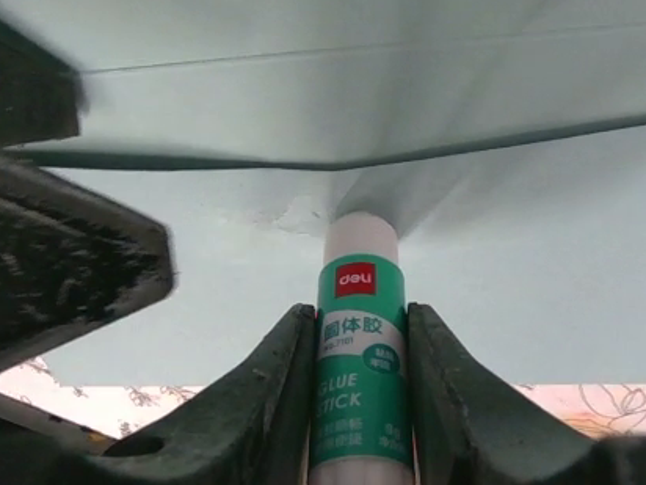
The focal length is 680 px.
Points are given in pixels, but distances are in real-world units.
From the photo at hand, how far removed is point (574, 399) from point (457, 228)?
77 millimetres

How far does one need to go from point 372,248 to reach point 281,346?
42 millimetres

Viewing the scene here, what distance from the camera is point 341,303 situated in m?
0.14

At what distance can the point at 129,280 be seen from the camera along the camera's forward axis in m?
0.10

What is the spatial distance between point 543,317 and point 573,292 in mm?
12

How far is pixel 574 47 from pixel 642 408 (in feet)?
0.41

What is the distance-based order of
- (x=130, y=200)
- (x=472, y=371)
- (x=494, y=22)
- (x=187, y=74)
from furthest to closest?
(x=130, y=200) → (x=187, y=74) → (x=494, y=22) → (x=472, y=371)

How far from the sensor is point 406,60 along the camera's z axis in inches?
5.32

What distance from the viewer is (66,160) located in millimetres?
170

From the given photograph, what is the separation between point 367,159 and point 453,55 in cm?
3.2

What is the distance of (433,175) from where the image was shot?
153 mm

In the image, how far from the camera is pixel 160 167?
0.17 metres

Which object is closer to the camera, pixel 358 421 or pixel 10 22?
pixel 358 421

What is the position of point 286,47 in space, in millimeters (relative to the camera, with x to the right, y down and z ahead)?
(-7, -39, 138)

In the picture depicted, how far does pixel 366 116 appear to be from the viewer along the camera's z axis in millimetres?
146

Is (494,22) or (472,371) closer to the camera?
(472,371)

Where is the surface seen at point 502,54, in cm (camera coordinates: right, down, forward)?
(3.5, -3.7, 13.0)

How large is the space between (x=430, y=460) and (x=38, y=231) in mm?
63

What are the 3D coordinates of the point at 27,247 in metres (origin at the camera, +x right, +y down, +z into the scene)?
(-0.039, 0.001, 0.091)

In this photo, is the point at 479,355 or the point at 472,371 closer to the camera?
the point at 472,371

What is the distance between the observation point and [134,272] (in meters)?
0.10

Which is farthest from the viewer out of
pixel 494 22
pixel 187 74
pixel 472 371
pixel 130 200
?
pixel 130 200

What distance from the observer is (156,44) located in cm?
14.3
